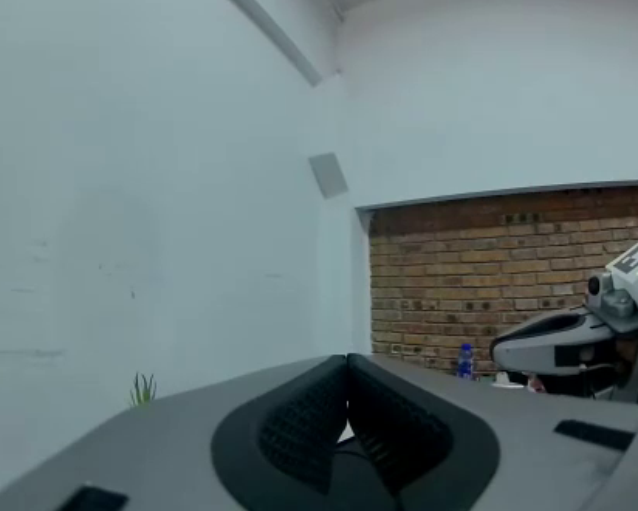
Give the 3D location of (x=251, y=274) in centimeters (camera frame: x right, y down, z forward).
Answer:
(-25.3, 7.3, 87.6)

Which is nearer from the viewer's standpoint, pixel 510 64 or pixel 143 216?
pixel 143 216

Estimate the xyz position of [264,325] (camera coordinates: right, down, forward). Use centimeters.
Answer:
(-22.0, 28.0, 91.5)

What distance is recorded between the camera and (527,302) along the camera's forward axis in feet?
3.041

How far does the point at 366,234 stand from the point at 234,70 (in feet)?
3.623

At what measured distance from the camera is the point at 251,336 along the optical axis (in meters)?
0.859

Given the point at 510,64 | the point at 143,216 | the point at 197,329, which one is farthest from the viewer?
the point at 510,64

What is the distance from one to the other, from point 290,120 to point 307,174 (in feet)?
0.963

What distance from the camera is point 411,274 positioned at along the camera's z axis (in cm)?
128.1

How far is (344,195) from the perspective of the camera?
1.283 metres

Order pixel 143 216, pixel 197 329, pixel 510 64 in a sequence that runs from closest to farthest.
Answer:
pixel 143 216 → pixel 197 329 → pixel 510 64

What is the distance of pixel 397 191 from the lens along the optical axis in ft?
3.893

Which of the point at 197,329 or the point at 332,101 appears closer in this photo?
the point at 197,329

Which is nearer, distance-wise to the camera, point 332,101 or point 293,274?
point 293,274

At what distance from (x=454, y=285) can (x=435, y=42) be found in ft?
5.164

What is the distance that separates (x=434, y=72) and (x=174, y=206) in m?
1.546

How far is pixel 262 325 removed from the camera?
0.907 meters

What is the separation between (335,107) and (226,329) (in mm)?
1318

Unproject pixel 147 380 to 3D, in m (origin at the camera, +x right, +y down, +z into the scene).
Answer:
(-0.466, 0.337, 0.533)

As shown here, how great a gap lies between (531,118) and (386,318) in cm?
139.2

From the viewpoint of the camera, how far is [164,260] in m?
0.608

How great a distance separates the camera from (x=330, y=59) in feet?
4.463

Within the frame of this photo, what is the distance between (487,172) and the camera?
3.106 feet
